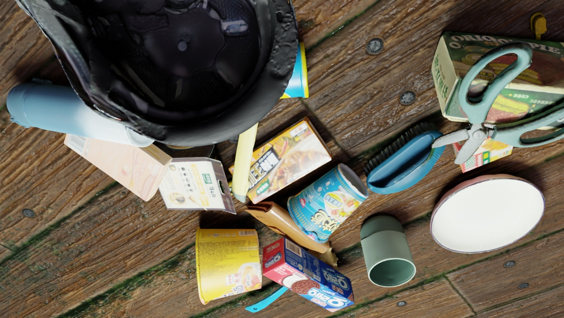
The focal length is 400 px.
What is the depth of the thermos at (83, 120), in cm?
52.7
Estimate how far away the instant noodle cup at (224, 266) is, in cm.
74.3
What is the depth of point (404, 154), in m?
0.601
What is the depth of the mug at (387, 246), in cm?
74.2
